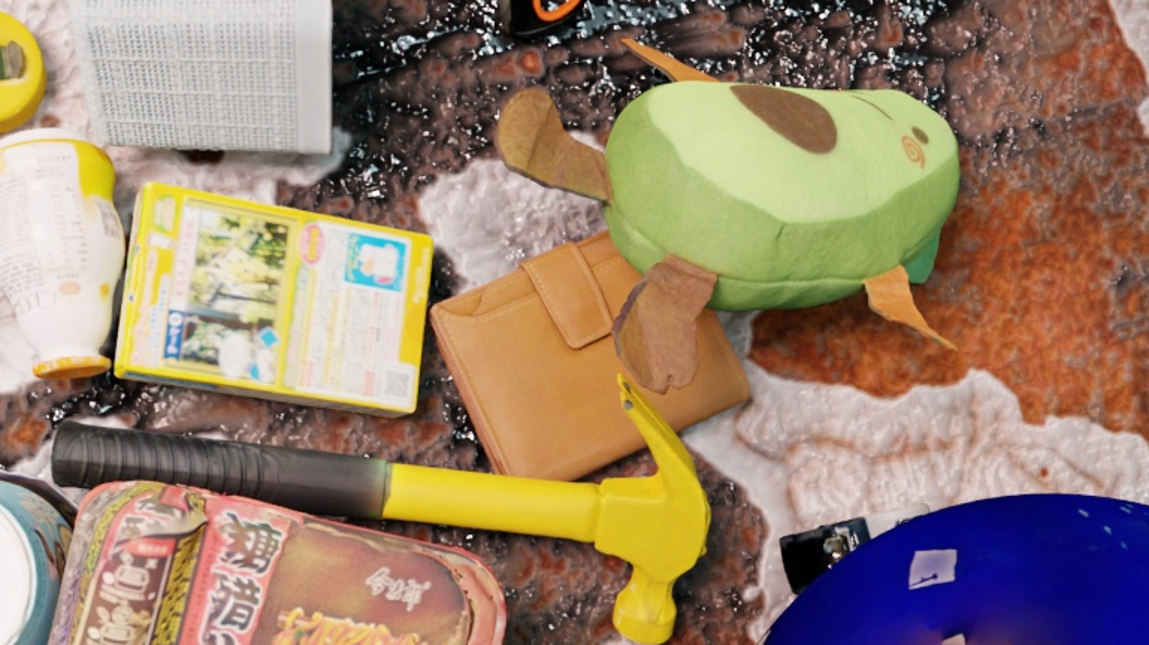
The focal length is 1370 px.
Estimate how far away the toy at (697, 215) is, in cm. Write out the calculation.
Opposite edges: (498, 151), (958, 151)
Actual span ≈ 21.0 cm
Apparent span = 958 − 498 = 460 px
Depth = focal length × actual span / apparent span = 1370 × 21.0 / 460 = 62.5 cm
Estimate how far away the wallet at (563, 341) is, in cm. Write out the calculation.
Opposite edges: (473, 427), (715, 313)
Actual span ≈ 13.0 cm
Apparent span = √((715 − 473)² + (427 − 313)²) = 268 px
Depth = focal length × actual span / apparent span = 1370 × 13.0 / 268 = 66.5 cm
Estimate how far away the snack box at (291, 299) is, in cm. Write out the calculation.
Opposite edges: (123, 280), (426, 323)
Actual span ≈ 14.2 cm
Apparent span = √((426 − 123)² + (323 − 280)²) = 306 px
Depth = focal length × actual span / apparent span = 1370 × 14.2 / 306 = 63.6 cm
